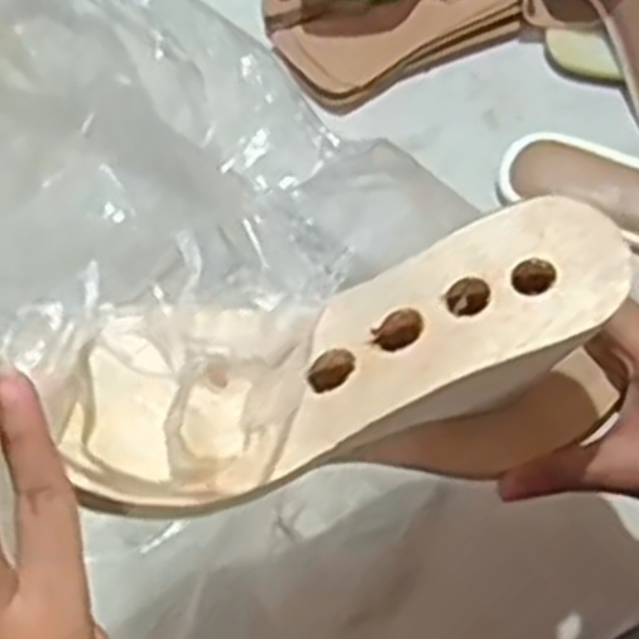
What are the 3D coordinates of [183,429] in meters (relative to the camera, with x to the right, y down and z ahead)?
(-0.048, 0.039, 0.428)

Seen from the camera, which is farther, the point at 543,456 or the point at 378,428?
the point at 543,456

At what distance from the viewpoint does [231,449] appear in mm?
424

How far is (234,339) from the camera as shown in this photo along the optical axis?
441 millimetres

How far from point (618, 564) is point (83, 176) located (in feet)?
1.152

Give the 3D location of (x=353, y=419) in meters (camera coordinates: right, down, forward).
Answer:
(0.013, 0.035, 0.411)

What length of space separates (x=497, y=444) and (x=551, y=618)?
129 mm

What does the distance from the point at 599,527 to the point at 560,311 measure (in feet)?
0.646

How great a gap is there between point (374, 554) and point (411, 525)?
0.074 feet

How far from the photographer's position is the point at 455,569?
56.3 centimetres

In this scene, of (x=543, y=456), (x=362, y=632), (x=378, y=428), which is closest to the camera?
(x=378, y=428)

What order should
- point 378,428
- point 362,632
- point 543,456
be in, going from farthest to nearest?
point 362,632 → point 543,456 → point 378,428

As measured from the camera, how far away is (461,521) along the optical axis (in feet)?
1.858

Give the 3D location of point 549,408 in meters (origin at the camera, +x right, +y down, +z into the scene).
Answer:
(0.095, 0.037, 0.465)

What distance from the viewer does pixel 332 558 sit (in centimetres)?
57.0

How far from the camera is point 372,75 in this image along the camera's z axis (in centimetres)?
69.4

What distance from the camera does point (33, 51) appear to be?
750 mm

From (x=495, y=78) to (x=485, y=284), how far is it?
310 millimetres

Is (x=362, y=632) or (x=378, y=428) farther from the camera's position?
(x=362, y=632)

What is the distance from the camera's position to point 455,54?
27.33 inches

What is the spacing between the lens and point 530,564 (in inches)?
21.92

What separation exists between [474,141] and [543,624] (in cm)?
28.4
